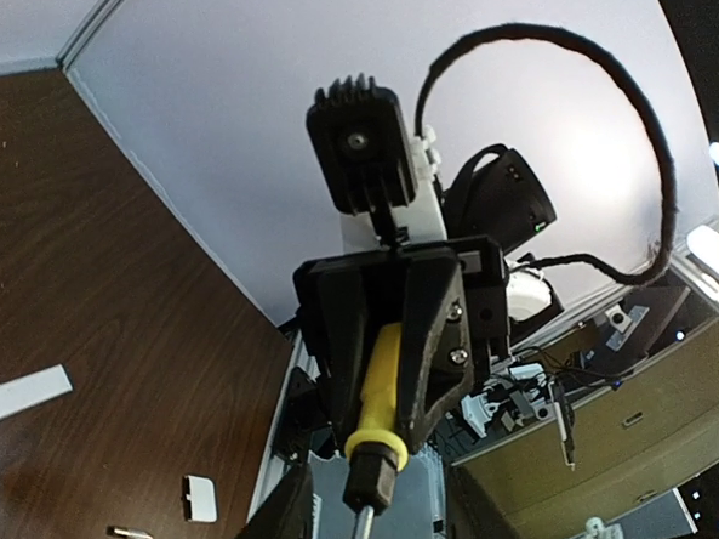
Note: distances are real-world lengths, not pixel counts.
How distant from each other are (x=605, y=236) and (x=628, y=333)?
0.686ft

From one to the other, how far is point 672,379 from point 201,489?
2.978 metres

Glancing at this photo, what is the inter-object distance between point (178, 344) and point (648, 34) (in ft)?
3.028

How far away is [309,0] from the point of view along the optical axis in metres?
0.553

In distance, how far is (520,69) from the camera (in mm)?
577

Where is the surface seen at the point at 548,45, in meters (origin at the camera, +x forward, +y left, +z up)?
(0.553, -0.307, 0.370)

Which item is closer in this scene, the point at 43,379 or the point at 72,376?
the point at 43,379

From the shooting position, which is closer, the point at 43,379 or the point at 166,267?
the point at 43,379

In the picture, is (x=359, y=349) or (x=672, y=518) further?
(x=672, y=518)

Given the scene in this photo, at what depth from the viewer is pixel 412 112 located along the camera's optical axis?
624 millimetres

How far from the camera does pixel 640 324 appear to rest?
0.669m

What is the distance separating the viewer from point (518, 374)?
2.726 ft

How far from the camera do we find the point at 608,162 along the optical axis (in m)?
0.629

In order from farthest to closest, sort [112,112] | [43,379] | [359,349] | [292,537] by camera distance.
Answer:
1. [112,112]
2. [43,379]
3. [359,349]
4. [292,537]

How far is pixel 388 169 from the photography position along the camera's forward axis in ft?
0.517

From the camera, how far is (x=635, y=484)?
2.058 meters

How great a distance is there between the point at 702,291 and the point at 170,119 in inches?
38.75

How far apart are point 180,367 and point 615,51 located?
85.2 centimetres

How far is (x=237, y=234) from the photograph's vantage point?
28.97 inches

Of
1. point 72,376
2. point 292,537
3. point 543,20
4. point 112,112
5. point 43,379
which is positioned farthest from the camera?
point 112,112

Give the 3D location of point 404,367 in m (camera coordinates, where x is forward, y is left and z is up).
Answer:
(0.124, -0.014, -0.030)

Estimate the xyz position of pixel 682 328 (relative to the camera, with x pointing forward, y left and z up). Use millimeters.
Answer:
(2667, -2703, -492)

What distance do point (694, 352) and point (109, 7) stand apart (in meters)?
3.415
